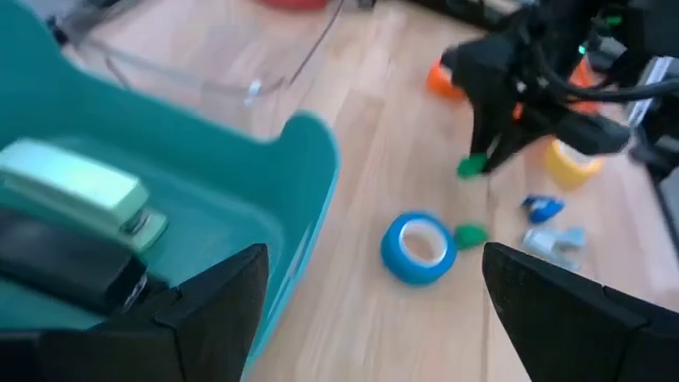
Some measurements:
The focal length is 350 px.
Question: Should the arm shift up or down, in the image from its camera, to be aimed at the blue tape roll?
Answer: Down from the camera's view.

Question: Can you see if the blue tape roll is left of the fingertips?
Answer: No.

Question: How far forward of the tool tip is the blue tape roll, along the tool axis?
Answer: 14 cm along the approach axis.

